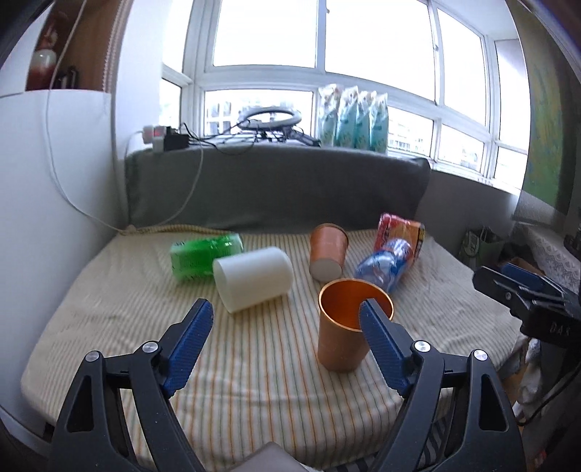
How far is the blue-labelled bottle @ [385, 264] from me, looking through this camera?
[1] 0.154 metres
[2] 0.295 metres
2
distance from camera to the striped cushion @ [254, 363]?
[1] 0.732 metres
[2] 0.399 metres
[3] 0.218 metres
3
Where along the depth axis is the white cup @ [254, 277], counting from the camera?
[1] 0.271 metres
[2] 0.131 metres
1
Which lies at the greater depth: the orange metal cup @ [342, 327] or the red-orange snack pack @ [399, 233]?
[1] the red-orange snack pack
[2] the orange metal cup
1
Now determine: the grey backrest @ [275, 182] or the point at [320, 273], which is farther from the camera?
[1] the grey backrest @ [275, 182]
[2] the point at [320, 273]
1
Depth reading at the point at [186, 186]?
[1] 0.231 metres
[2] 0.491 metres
2
